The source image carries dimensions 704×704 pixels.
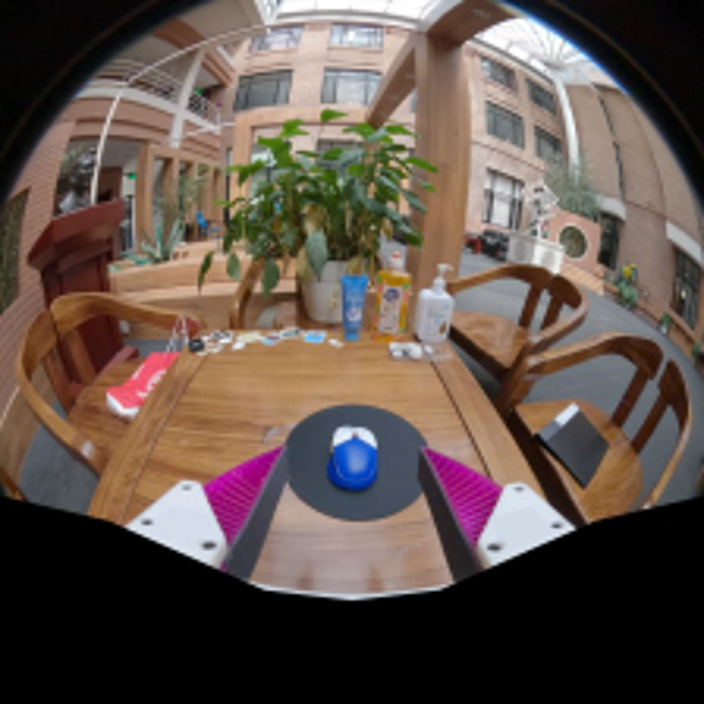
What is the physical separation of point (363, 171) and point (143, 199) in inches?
215.42

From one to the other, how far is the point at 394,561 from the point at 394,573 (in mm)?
17

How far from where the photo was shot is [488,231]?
605.9 centimetres

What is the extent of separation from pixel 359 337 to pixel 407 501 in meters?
0.453

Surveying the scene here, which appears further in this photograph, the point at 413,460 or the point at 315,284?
the point at 315,284

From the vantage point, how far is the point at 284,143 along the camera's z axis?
29.36 inches

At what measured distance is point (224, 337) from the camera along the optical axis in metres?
0.653

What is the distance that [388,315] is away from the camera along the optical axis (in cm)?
65.2

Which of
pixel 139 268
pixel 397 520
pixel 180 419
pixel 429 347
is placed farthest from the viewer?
pixel 139 268

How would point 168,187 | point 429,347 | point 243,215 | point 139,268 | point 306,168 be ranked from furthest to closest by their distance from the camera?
point 168,187 > point 139,268 > point 243,215 > point 306,168 > point 429,347

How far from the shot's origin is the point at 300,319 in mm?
1194

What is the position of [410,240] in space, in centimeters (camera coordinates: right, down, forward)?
(18.4, -35.3, 81.6)

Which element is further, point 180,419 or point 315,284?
point 315,284

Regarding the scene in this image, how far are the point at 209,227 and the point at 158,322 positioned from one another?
244.54 inches

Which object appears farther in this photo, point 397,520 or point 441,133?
point 441,133

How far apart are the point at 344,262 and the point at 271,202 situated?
36.7 centimetres

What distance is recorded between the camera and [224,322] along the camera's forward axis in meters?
1.650

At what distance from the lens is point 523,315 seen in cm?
134.6

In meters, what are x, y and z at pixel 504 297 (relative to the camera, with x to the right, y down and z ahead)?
(2.059, -0.734, 3.276)

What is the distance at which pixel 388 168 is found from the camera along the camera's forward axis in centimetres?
90.1

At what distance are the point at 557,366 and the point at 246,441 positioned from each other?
2.870 feet

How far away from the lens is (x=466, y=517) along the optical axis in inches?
3.38

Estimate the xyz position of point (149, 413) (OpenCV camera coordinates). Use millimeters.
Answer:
(-372, 114, 390)
